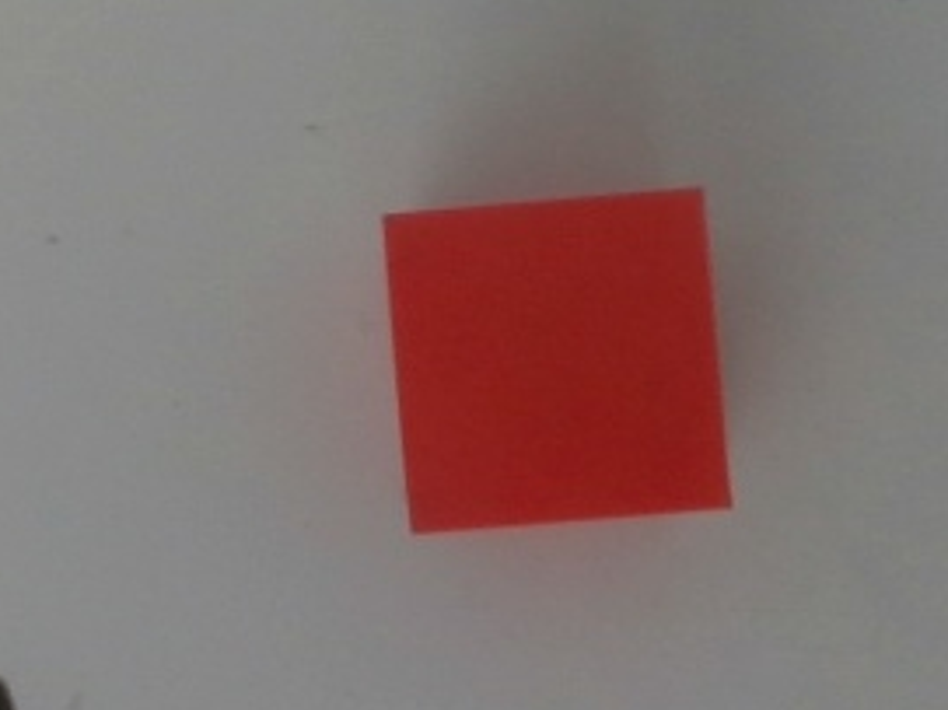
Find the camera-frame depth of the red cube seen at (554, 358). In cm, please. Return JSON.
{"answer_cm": 23.9}
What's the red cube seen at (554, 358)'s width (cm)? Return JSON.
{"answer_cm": 4.9}
